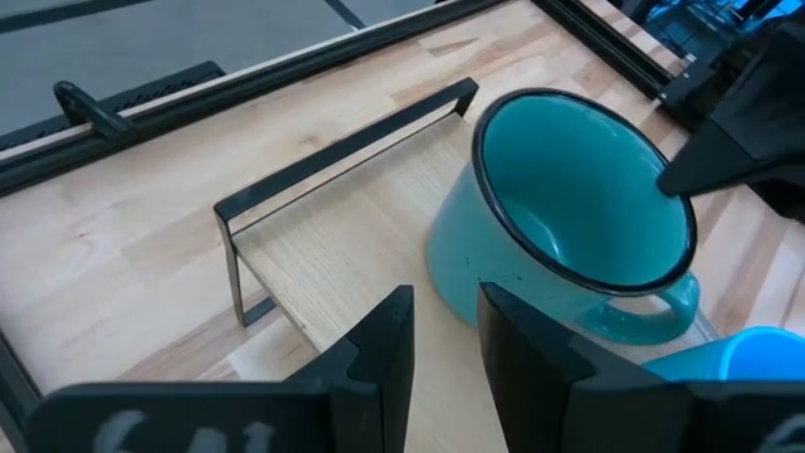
**Question:** If fog creeps into the image from the top edge, which of the teal mug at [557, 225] or the handle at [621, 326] is swallowed first? Answer in JSON.
**Answer:** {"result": "the teal mug"}

**Question:** After a horizontal flip (left swapped with right), which half of the image would the handle be in, right or left? Answer in JSON.
**Answer:** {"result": "left"}

**Question:** Is the pixel column number of the handle higher than that of the image's centre column? Answer in JSON.
**Answer:** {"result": "yes"}

**Question:** If your eyes travel down the frame, which of the teal mug or the handle is the final one they meet? Answer in JSON.
**Answer:** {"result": "the handle"}

**Question:** Moving the teal mug the least distance sideways to touch a side border, which border, left or right, would it touch? Answer in JSON.
**Answer:** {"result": "right"}

